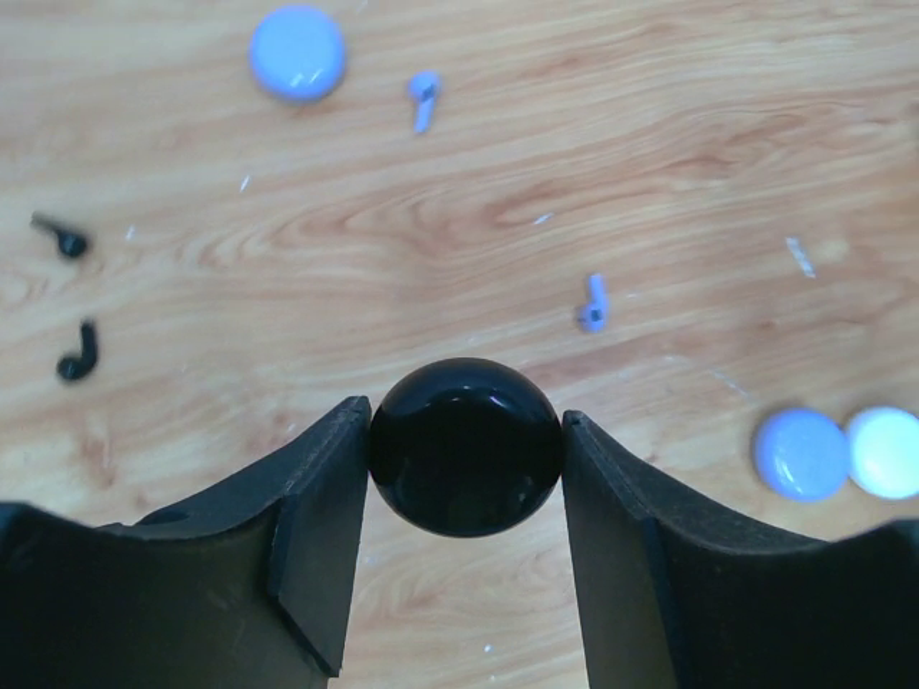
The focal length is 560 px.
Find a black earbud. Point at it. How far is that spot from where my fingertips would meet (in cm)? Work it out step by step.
Where the fingertips would meet: at (465, 419), depth ≈ 14.9 cm
Black earbud: at (75, 366), depth ≈ 27.8 cm
Forward = object depth − fingertip depth = 27.8 − 14.9 = 12.9 cm
Right of the fingertips ≈ -19.6 cm
Down from the fingertips ≈ -1.0 cm
Total distance = √(forward² + right² + down²) = √(12.9² + (-19.6)² + (-1.0)²) = 23.5 cm
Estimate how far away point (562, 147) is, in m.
0.325
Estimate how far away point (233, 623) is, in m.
0.064
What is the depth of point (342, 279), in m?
0.302
